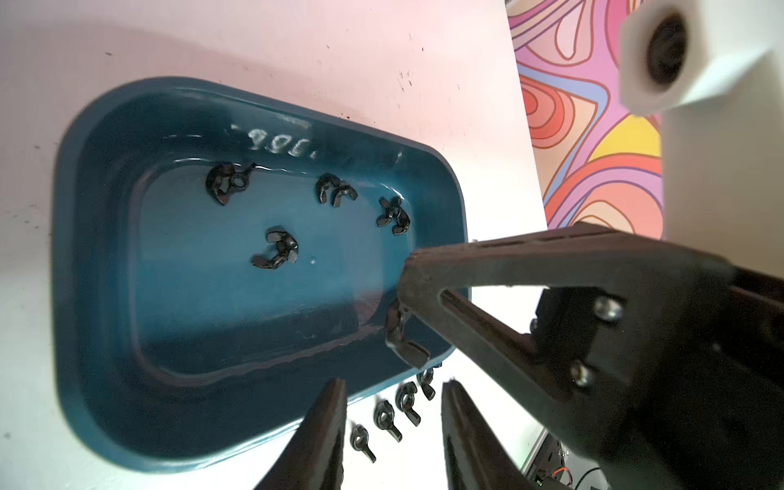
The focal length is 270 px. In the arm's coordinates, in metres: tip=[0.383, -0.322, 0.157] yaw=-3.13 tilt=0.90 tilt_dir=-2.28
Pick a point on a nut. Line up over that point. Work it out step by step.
Nut: at (402, 337)
Where the gripper would land: (272, 341)
Gap right in the image ≈ 0.014 m
Gap up in the image ≈ 0.016 m
Image right, in the arm's axes = (cos(yaw), sin(yaw)) = (cos(-3.13), sin(-3.13)) = (-1.000, -0.012)
Image up, in the arm's axes = (-sin(yaw), cos(yaw)) = (0.012, -1.000)
Move = gap right * image right + gap up * image up = 0.014 * (-1.000, -0.012) + 0.016 * (0.012, -1.000) = (-0.014, -0.016) m
Goal = tip + move = (0.383, -0.322) + (-0.014, -0.016) = (0.369, -0.338) m
Distance to move = sqrt((-0.014)^2 + (-0.016)^2) = 0.021 m
Lined up before moving (within 0.02 m)? 0.021 >= 0.02, so no
